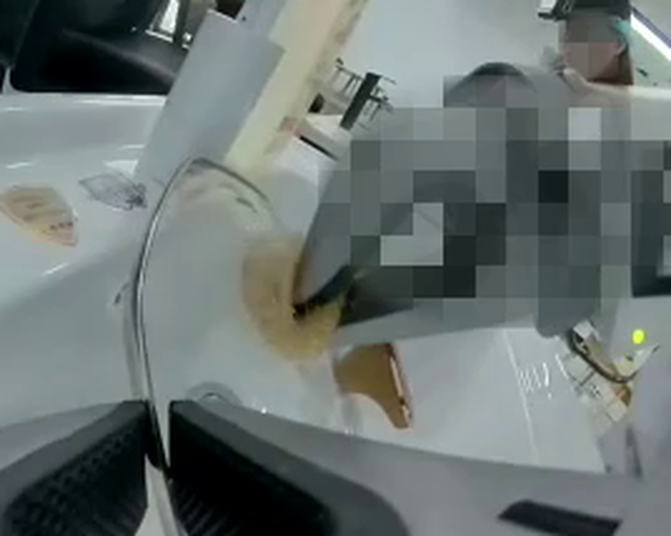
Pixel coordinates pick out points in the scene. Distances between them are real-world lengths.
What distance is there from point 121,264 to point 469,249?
0.16 m

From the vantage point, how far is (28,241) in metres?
0.12

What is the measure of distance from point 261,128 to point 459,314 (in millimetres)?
222

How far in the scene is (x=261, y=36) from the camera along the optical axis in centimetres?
20.3

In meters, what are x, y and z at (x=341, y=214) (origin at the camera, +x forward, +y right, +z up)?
(0.161, 0.003, 0.022)

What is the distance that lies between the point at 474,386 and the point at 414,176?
315mm

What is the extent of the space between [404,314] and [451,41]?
16.113 feet

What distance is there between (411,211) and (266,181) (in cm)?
24.2

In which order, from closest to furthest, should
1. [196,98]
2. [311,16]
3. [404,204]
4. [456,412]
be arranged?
1. [404,204]
2. [196,98]
3. [311,16]
4. [456,412]

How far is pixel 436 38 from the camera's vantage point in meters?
4.15

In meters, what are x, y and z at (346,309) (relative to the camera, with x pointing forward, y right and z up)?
(0.177, 0.005, -0.018)

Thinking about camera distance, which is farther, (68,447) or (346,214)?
(346,214)

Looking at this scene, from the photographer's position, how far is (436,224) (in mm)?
162

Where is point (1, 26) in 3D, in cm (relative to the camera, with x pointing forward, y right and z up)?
(36.2, -49.6, 40.0)

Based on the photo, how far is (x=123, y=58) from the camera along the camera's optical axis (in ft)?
1.46

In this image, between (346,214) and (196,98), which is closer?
(346,214)

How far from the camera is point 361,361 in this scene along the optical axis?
238 millimetres

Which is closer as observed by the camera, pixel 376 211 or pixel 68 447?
pixel 68 447

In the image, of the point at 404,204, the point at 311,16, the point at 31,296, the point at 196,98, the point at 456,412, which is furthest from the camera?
the point at 456,412

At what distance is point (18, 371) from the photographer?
0.12 metres

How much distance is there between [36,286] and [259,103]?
0.811 feet

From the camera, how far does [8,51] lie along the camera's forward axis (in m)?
0.37

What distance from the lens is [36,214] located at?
13.0 cm
